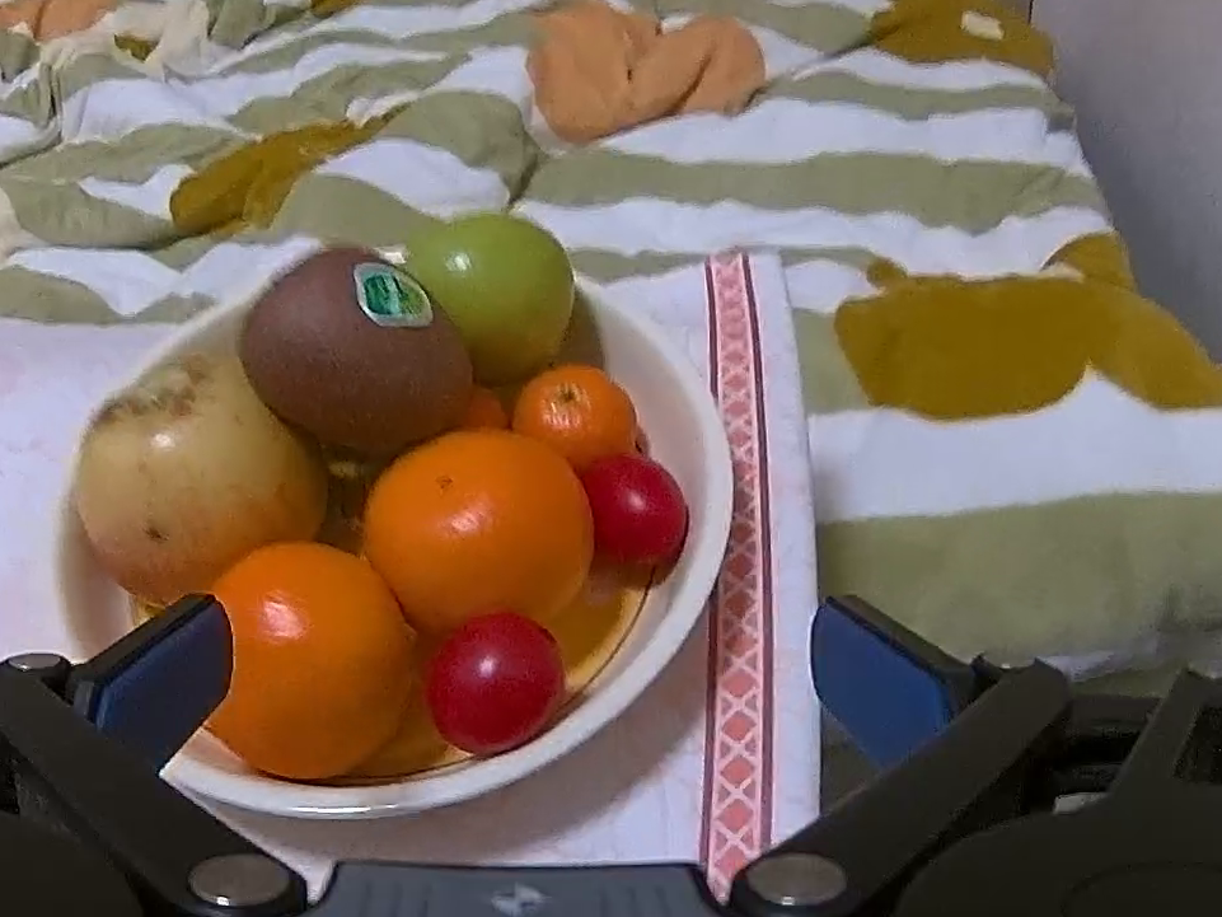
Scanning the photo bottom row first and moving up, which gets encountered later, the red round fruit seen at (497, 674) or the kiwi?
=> the kiwi
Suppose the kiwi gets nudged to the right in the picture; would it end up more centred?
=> yes
